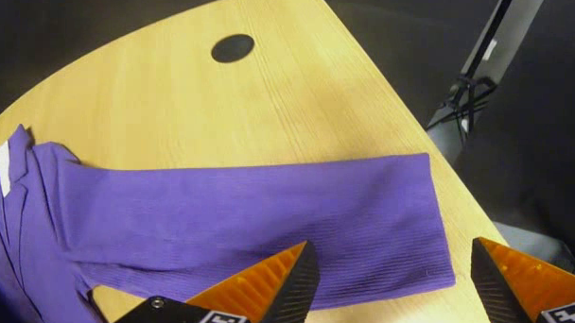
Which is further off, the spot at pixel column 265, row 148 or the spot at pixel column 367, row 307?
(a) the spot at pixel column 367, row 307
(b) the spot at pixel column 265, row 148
b
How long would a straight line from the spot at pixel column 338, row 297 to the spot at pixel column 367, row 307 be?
2 centimetres
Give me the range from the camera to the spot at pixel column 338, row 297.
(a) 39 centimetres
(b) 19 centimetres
b
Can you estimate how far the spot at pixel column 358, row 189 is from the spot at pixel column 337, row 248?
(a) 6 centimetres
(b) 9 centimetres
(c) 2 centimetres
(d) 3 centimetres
a
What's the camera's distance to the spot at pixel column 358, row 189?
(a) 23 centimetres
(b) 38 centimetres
a
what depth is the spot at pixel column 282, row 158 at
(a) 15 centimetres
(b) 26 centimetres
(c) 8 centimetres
b
